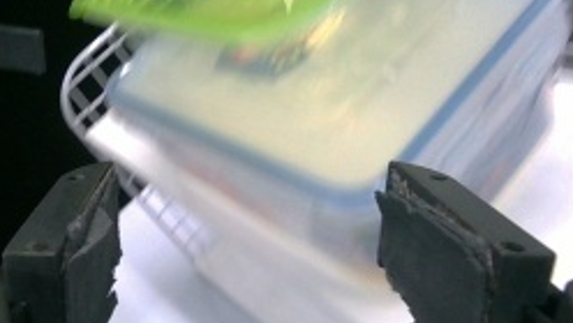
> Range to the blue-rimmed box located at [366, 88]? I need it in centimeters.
Maybe 19.1 centimeters.
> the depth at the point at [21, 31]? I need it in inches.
10.6 inches or so.
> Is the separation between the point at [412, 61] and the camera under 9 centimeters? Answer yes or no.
No
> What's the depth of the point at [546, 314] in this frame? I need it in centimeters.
7.6 centimeters or so.
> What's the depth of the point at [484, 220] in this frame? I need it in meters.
I'd estimate 0.083 meters.
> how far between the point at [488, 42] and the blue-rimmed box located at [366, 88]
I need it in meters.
Around 0.042 meters, point to point.
